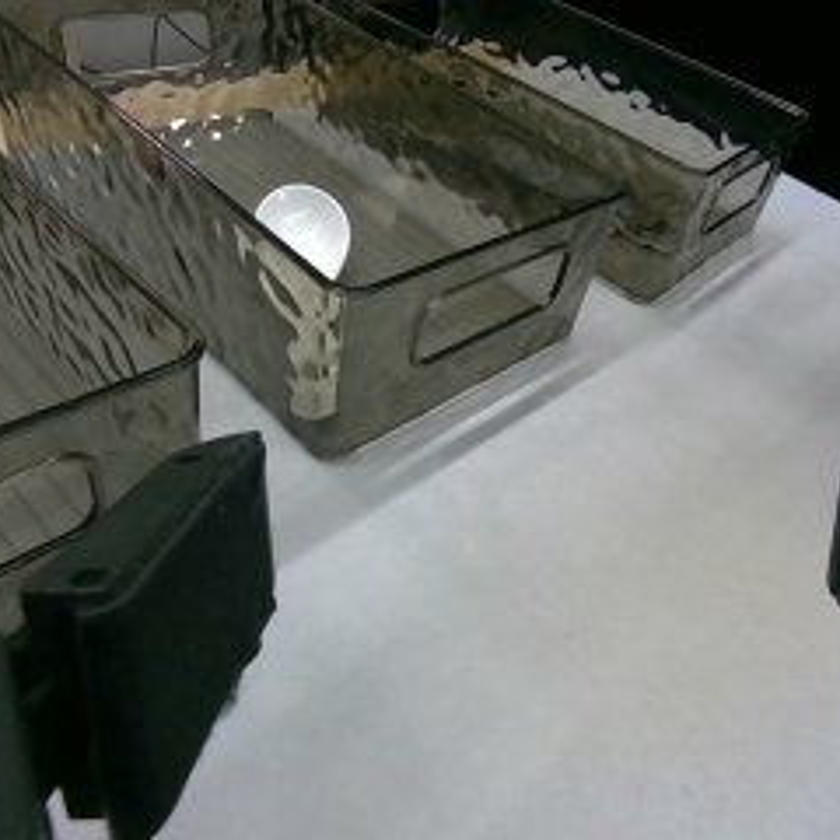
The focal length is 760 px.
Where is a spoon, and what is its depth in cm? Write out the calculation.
Pixel: (299, 211)
Opposite edges: (274, 191), (343, 249)
Apparent span = √((343 − 274)² + (249 − 191)²) = 90 px
Physical span ≈ 4.3 cm
Distance from the camera = focal length × physical span ÷ apparent span = 760 × 4.3 ÷ 90 = 36.3 cm
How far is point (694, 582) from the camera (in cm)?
27.2
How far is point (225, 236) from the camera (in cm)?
25.4
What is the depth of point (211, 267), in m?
0.27
